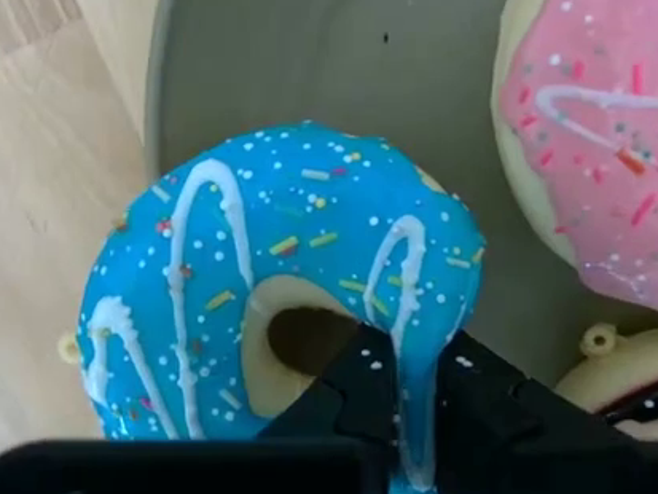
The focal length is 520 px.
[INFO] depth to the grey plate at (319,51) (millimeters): 107
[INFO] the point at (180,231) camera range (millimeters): 93
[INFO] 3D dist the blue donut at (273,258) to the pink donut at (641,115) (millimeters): 63
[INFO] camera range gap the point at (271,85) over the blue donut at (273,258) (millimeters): 21
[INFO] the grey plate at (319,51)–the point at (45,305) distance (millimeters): 116
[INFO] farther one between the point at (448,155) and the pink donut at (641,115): point at (448,155)
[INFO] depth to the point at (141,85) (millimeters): 125
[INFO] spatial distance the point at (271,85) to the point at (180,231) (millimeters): 41
